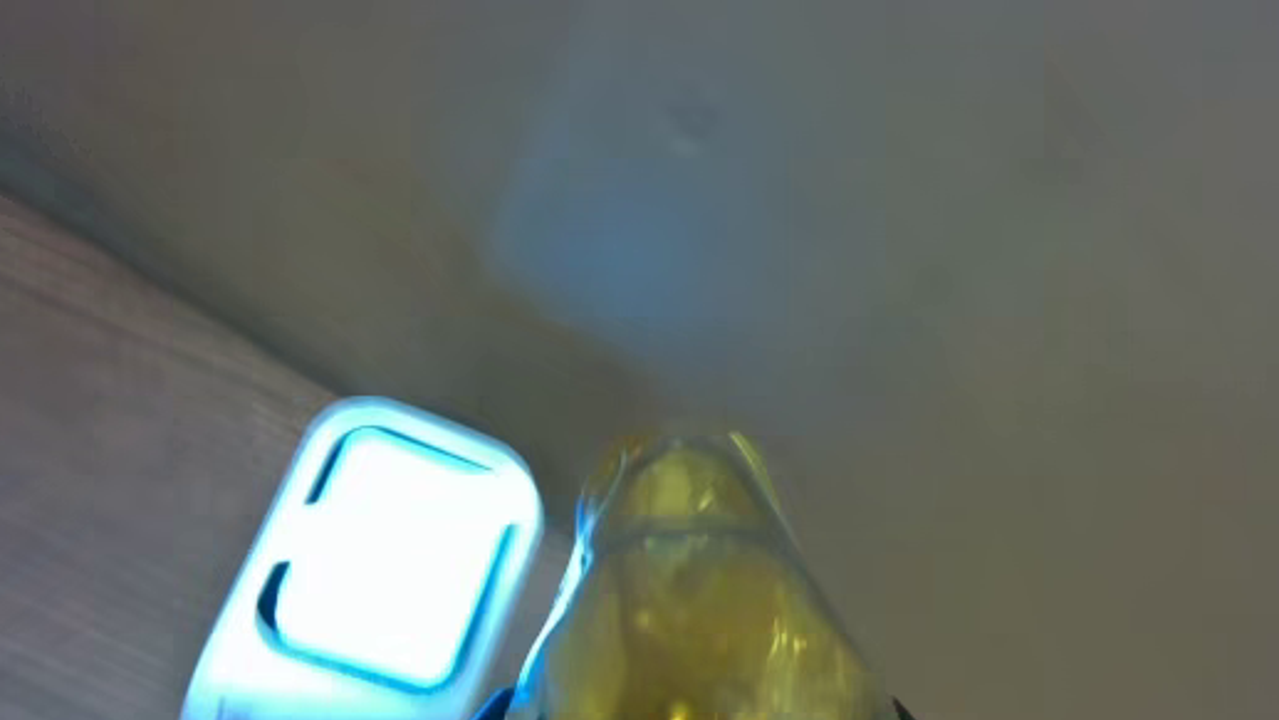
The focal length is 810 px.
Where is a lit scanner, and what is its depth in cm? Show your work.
Pixel: (372, 607)
Endpoints: (248, 554), (491, 659)
Span in pixels = sqrt((491 - 248)^2 + (659 - 554)^2) = 265 px
Real span: about 9.0 cm
Distance from the camera = focal length * real span / span in pixels = 810 * 9.0 / 265 = 27.5 cm
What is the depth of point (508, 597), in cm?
30.2
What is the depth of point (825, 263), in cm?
27.6
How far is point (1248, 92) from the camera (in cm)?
20.6
